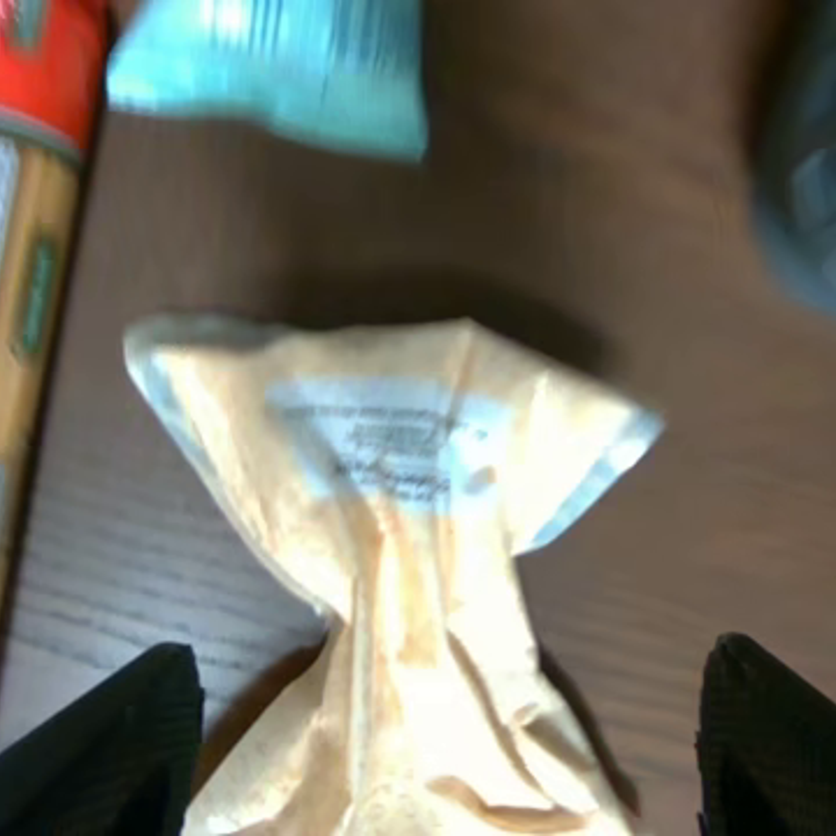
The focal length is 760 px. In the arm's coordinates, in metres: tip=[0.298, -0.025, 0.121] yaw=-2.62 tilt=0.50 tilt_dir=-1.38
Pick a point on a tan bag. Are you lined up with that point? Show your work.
Tan bag: pixel (405, 451)
Spot straight below the gripper: (346, 555)
Offset right in the picture ≈ 0.014 m
Offset up in the picture ≈ 0.027 m
Picture right, in the arm's axes = (cos(yaw), sin(yaw)) = (cos(-2.62), sin(-2.62)) = (-0.867, -0.498)
Picture up, in the arm's axes = (-sin(yaw), cos(yaw)) = (0.498, -0.867)
Move = offset right × picture right + offset up × picture up = 0.014 × (-0.867, -0.498) + 0.027 × (0.498, -0.867) = (0.001, -0.030) m
Goal = tip + move = (0.298, -0.025) + (0.001, -0.030) = (0.299, -0.055) m
Length of the move = √(0.001² + (-0.030)²) = 0.030 m
Lined up (within 0.02 m)? 0.030 ≥ 0.02, so no
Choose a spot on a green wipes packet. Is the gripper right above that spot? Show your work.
Green wipes packet: pixel (303, 66)
Spot straight below the gripper: (346, 555)
Offset right in the picture ≈ -0.013 m
Offset up in the picture ≈ 0.128 m
Picture right, in the arm's axes = (cos(yaw), sin(yaw)) = (cos(-2.62), sin(-2.62)) = (-0.867, -0.498)
Picture up, in the arm's axes = (-sin(yaw), cos(yaw)) = (0.498, -0.867)
Move = offset right × picture right + offset up × picture up = -0.013 × (-0.867, -0.498) + 0.128 × (0.498, -0.867) = (0.075, -0.105) m
Goal = tip + move = (0.298, -0.025) + (0.075, -0.105) = (0.373, -0.130) m
Length of the move = √(0.075² + (-0.105)²) = 0.129 m
Lined up (within 0.02 m)? 0.129 ≥ 0.02, so no
